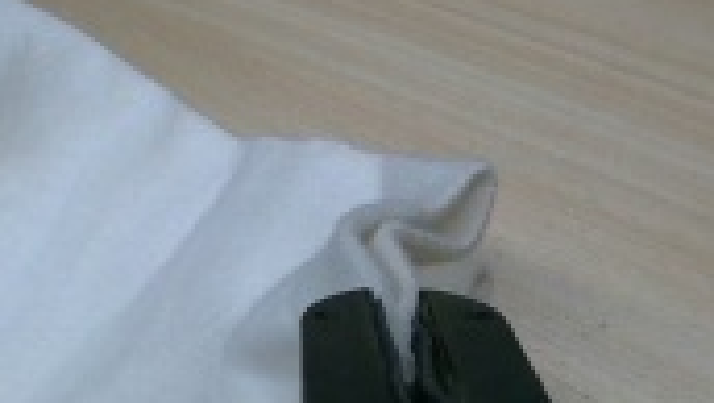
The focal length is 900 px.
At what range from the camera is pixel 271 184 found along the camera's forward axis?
0.566 feet

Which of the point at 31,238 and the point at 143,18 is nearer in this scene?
the point at 31,238

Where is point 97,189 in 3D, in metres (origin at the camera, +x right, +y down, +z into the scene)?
(-0.052, -0.002, 0.180)

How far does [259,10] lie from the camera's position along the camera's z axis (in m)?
0.240

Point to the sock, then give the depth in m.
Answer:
(39, 263), 0.174 m

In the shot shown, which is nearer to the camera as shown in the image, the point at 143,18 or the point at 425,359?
the point at 425,359

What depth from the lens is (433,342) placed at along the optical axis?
0.313ft

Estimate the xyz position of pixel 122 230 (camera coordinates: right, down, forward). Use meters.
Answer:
(-0.046, 0.006, 0.177)

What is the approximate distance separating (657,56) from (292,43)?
0.282 ft

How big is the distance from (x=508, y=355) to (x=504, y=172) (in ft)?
0.352

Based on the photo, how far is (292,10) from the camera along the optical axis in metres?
0.238

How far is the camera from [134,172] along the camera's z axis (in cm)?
18.2

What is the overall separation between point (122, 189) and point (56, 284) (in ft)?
0.076

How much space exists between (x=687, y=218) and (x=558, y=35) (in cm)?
5.8

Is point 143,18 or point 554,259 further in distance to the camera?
point 143,18

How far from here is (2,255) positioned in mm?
176

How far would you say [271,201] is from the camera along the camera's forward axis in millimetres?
170

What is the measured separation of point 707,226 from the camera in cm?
17.7
